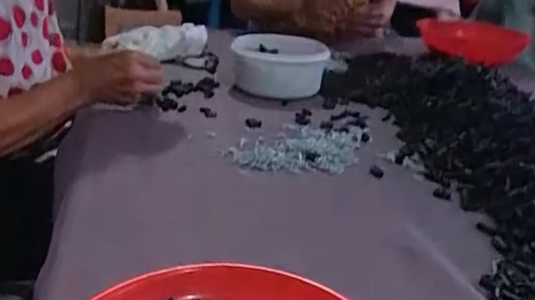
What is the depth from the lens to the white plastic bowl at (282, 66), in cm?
94.1
